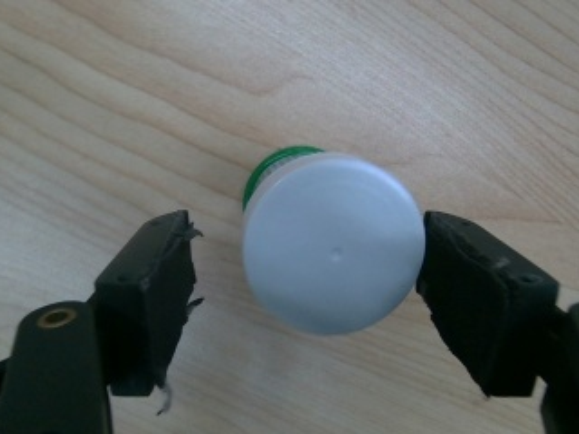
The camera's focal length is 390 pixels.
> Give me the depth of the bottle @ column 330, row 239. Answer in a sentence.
Seen from the camera, the bottle @ column 330, row 239 lies at a depth of 85 mm.
